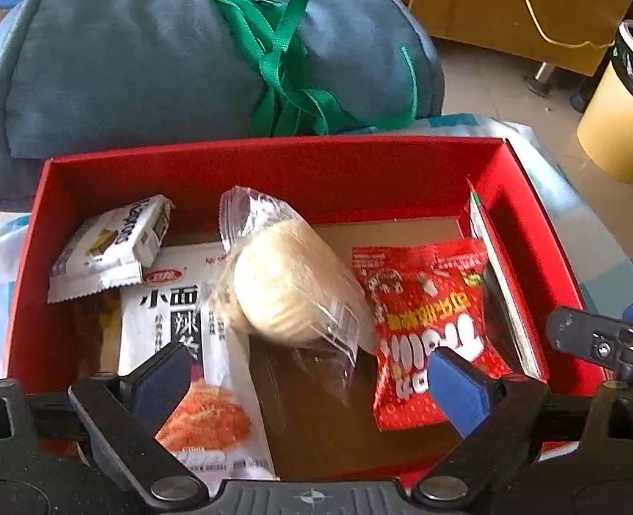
Prompt: Where along the depth axis is the point at <303, 380>, counting from the camera, in inches?
Response: It's 9.3 inches away.

Prompt: Based on this photo, what's the distance between the point at <215, 269> and the point at <448, 289>, in inches?
Response: roughly 4.7 inches

Prompt: Which is at a greater distance from the camera, the point at <372, 27> or the point at <215, 269>?
Response: Looks like the point at <372, 27>.

Prompt: In this image, which is closer: the point at <448, 289> or the point at <358, 231>?
Response: It's the point at <448, 289>.

Prompt: How far from the camera would you say the point at <324, 225> is, in inches?
Response: About 11.8 inches.

Prompt: In this picture, how far from the camera is the point at <230, 14>, in inches?
Response: 13.1 inches, roughly.

